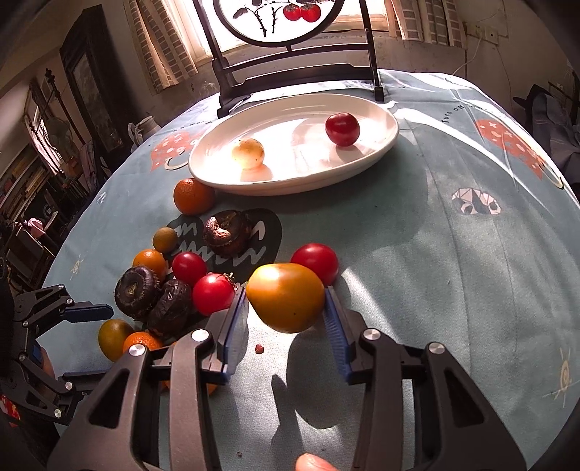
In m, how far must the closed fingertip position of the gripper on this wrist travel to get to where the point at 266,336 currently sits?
0.033

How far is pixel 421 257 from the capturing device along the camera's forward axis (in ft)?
0.451

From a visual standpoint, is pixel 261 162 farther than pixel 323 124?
No

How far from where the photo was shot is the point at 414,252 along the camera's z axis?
0.141m

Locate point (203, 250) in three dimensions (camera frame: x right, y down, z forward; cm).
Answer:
(-7.8, 1.3, 19.9)

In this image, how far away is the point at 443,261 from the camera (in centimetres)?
12.9

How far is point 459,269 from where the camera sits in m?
0.120

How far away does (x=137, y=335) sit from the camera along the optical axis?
11.6cm

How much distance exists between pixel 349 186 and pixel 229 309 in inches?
6.16

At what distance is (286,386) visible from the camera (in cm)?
11.1

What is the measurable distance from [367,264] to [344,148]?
0.148m

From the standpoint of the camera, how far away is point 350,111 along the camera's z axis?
0.926 feet

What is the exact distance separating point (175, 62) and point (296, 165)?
120.4cm

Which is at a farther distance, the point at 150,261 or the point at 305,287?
the point at 150,261

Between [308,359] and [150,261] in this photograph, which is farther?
[150,261]

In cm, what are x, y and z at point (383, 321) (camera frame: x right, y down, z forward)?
(5.8, 5.1, 11.8)

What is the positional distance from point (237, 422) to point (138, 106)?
185.6 centimetres

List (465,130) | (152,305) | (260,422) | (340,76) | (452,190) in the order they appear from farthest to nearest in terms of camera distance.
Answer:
(340,76) > (465,130) > (452,190) > (152,305) > (260,422)

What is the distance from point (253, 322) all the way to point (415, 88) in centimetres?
51.9

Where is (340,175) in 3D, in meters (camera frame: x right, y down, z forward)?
(0.042, -0.048, 0.168)

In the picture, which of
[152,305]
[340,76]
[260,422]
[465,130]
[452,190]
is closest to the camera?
[260,422]

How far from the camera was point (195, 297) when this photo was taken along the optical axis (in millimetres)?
141

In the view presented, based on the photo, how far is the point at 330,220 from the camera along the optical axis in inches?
7.08

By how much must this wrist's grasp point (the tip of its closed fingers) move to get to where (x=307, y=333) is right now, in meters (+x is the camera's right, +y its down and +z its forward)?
(0.011, 0.024, 0.000)

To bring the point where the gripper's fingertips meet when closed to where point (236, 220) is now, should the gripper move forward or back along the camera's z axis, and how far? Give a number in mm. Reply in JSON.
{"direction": "forward", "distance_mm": 52}

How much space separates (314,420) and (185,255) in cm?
14.9

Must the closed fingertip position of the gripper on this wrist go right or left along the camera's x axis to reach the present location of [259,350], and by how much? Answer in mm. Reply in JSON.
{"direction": "left", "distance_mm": 19}
